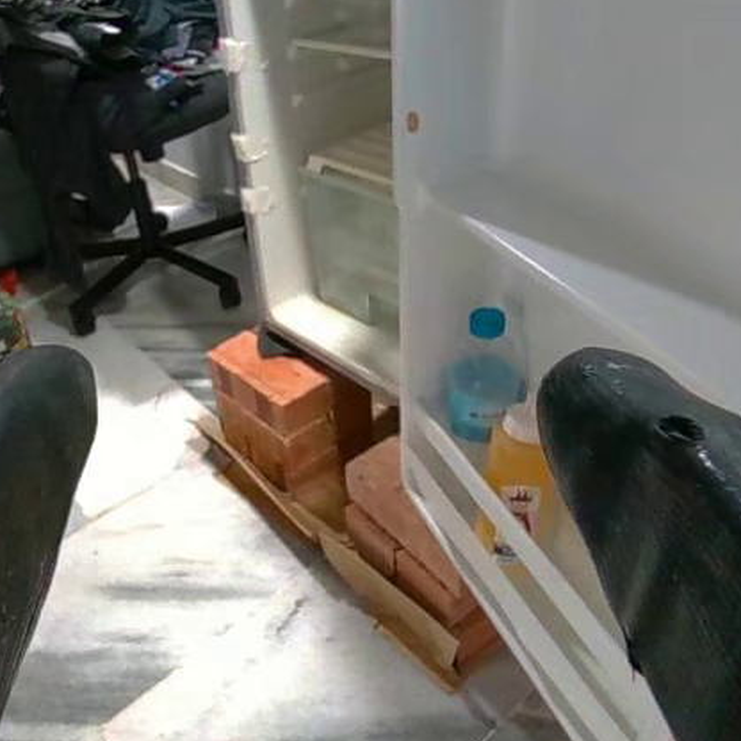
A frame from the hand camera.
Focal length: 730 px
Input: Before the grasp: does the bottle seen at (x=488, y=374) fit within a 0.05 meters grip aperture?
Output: nope
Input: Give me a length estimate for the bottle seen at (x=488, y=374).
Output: about 0.114 meters
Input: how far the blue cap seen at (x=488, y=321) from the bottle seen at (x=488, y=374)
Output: about 0.049 meters
